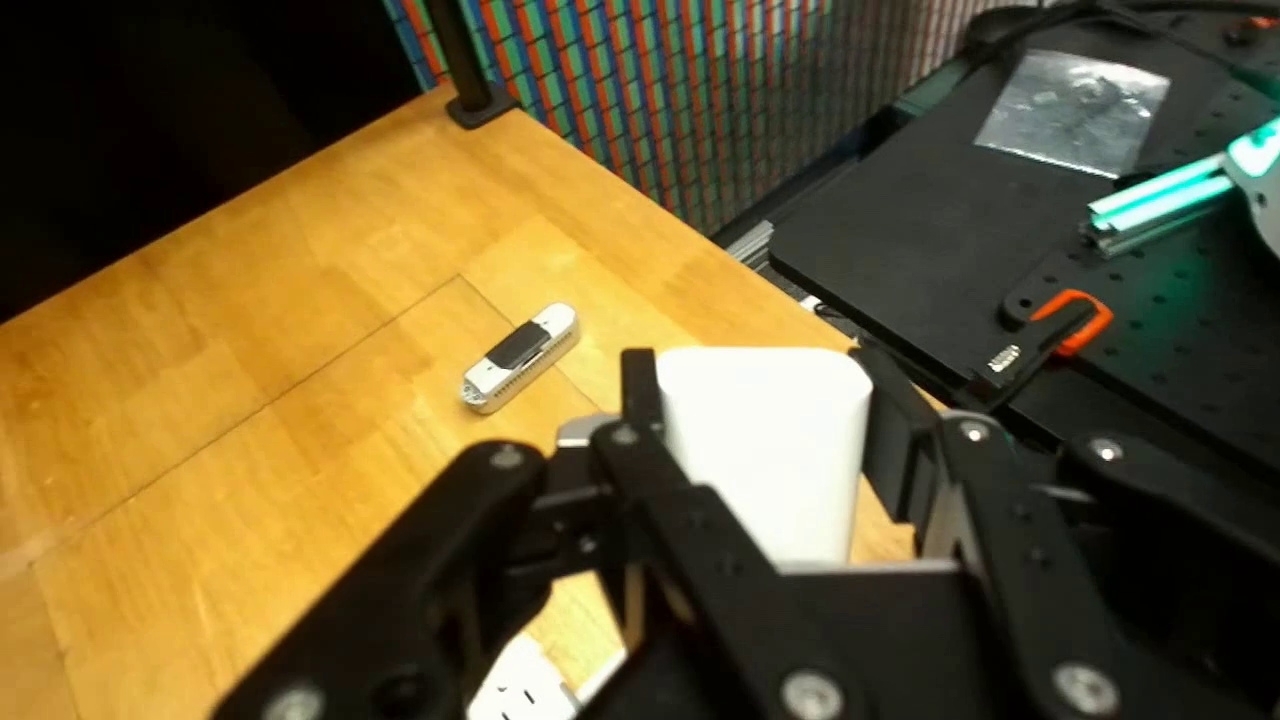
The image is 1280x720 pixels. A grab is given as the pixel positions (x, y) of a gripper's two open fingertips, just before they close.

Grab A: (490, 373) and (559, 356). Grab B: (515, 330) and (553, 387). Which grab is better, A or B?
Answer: B

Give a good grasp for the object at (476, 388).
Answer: [[531, 309], [593, 365]]

